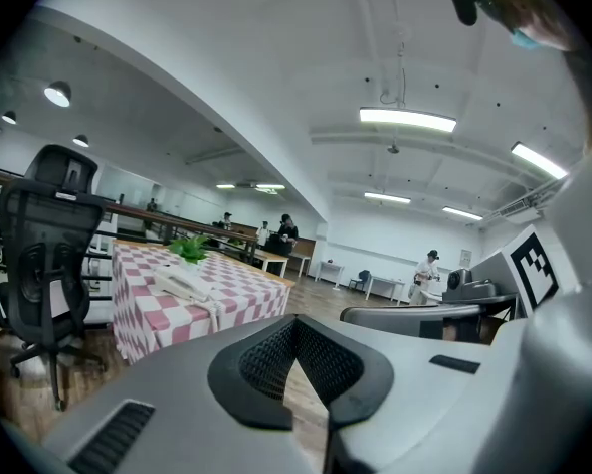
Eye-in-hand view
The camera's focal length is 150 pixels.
### Looking at this photo, is the telephone at (x=185, y=282) or the point at (x=189, y=337) farther from where the picture was taken?
the telephone at (x=185, y=282)

### Looking at this photo, is the point at (x=349, y=156) or the point at (x=160, y=282) farther from where the picture was taken?
the point at (x=349, y=156)

### Looking at this photo, is the point at (x=275, y=212) or the point at (x=310, y=283) farther from where the picture was taken?
the point at (x=275, y=212)

### Looking at this photo, is the point at (x=211, y=191) or the point at (x=222, y=226) farther from where the picture was taken?
the point at (x=211, y=191)

### distance the telephone at (x=185, y=282) and the point at (x=189, y=337)
Report lengths in meters. Roughly is fine.
0.2 meters

